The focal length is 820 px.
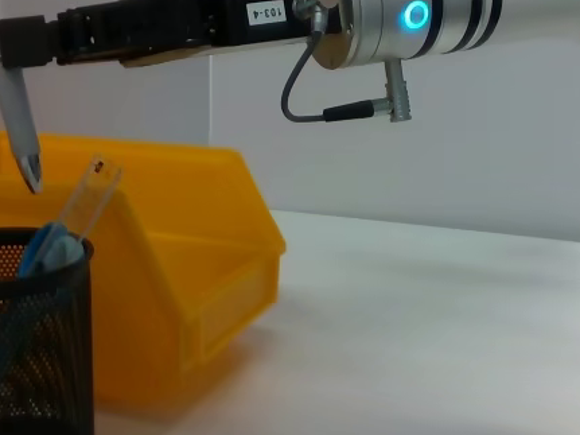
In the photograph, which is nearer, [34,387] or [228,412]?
[34,387]

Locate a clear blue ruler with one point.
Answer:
(66, 216)

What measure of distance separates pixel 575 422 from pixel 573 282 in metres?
0.25

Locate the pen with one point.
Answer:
[3, 74]

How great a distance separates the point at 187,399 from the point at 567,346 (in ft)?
0.81

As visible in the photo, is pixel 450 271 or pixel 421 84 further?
pixel 421 84

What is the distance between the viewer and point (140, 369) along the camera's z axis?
42.4cm

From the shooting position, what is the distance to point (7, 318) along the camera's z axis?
32.1 centimetres

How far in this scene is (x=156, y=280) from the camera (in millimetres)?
402

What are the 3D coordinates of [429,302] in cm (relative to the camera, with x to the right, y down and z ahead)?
(10.3, 6.3, 60.6)

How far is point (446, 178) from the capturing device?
822mm

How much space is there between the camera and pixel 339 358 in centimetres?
50.6

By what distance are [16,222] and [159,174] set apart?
125 mm

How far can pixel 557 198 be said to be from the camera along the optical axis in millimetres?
795

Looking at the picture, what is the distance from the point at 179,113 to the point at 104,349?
0.43 meters

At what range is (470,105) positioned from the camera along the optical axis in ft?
2.62

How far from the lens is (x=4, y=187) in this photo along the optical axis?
420mm

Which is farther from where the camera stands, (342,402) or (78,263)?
(342,402)

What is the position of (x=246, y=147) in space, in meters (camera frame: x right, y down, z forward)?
(-0.046, -0.075, 0.875)
